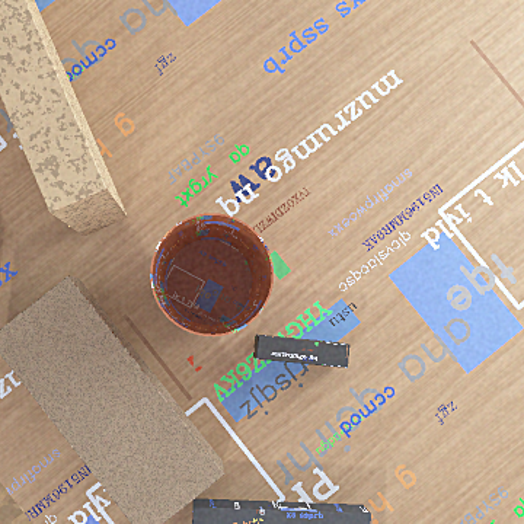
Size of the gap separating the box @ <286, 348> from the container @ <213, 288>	0.7 in
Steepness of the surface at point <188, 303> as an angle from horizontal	0°
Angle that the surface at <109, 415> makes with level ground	0°
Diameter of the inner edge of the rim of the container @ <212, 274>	3.0 in
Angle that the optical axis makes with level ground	84°
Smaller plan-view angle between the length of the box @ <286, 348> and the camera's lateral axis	5°
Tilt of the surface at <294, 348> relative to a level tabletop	0°
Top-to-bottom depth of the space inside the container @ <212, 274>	4.9 in
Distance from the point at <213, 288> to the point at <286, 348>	3.0 in
